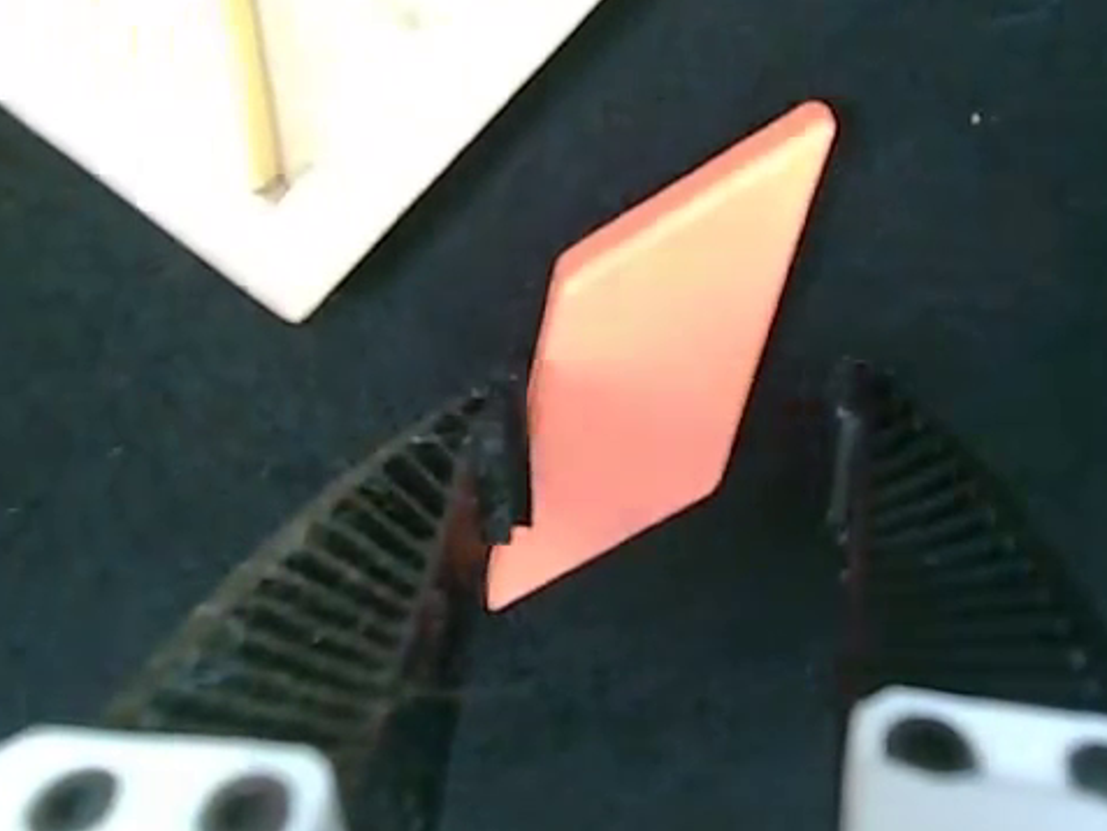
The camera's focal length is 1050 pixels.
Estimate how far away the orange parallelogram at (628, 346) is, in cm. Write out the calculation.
True size ~ 2.7 cm
Endpoints: (542, 318), (751, 387)
Apparent size = sqrt((751 - 542)**2 + (387 - 318)**2) = 220 px
Distance from the camera = focal length * true size / apparent size = 1050 * 2.7 / 220 = 12.9 cm
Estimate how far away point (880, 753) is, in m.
0.07
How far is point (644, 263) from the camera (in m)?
0.12
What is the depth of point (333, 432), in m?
0.13
